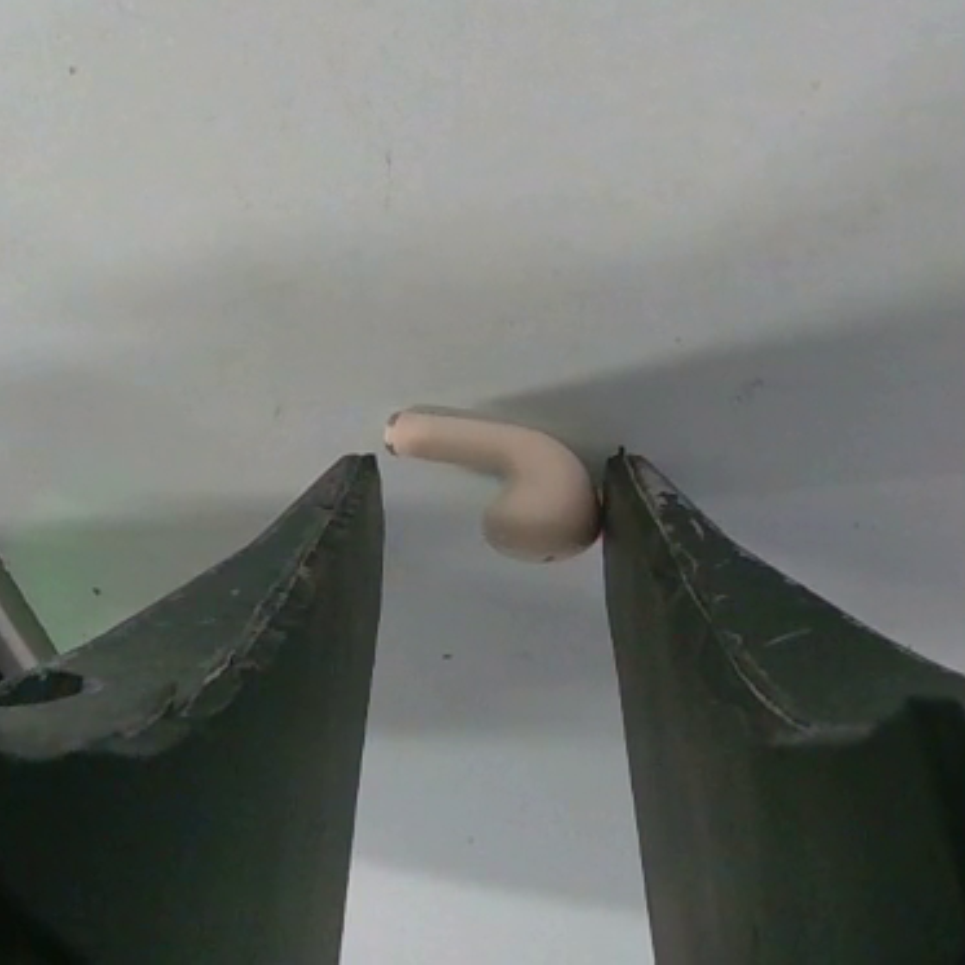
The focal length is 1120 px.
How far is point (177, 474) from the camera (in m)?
0.178
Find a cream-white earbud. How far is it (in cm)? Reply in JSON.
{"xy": [529, 492], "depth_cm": 14.8}
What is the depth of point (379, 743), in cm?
20.2
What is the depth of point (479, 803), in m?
0.202
